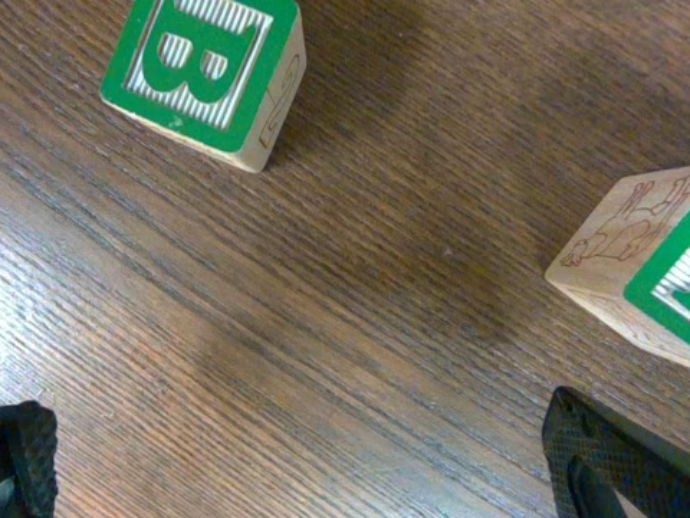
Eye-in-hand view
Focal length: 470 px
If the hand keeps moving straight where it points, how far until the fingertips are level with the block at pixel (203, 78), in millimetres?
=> 22 millimetres.
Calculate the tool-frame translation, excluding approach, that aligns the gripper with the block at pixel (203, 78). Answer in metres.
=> In the gripper's own frame, pointing the fingers straight at the block at pixel (203, 78) calls for a shift of 0.014 metres to the left and 0.064 metres up.
